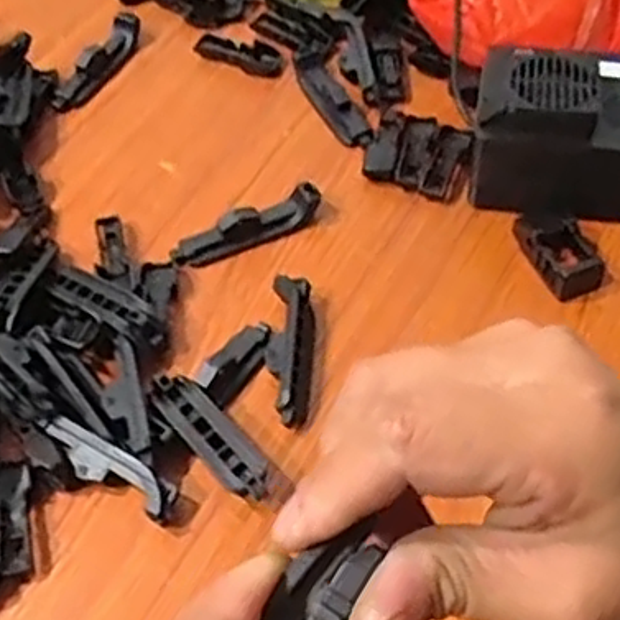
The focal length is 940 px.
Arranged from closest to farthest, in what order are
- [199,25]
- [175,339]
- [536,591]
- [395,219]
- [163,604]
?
[536,591] → [163,604] → [175,339] → [395,219] → [199,25]

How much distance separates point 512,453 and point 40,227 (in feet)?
1.10

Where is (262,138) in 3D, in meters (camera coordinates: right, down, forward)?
(-0.026, -0.092, 0.511)

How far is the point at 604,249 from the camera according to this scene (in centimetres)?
44.8

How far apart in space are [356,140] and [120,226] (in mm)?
130

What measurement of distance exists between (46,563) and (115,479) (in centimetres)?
4.1

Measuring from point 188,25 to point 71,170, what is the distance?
135mm

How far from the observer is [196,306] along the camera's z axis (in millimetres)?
433

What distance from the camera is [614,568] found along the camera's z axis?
0.20 meters

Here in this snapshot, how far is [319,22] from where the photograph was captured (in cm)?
55.0

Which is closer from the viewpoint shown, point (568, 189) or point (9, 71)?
point (568, 189)

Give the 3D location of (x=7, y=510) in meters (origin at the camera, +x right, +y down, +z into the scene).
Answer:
(-0.121, 0.080, 0.372)

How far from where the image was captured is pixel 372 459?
191mm

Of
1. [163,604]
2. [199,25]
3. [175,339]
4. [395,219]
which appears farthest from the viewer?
[199,25]

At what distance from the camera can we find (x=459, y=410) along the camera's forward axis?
19.2 cm

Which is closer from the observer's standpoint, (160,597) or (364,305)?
(160,597)

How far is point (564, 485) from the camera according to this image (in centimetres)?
18.9

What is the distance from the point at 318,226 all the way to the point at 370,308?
0.06m

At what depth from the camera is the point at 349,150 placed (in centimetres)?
49.2

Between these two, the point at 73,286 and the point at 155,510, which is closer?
the point at 155,510

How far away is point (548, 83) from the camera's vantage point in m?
0.43

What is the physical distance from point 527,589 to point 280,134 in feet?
1.16

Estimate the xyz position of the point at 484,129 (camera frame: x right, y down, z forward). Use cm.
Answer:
(7.8, -8.1, 43.0)
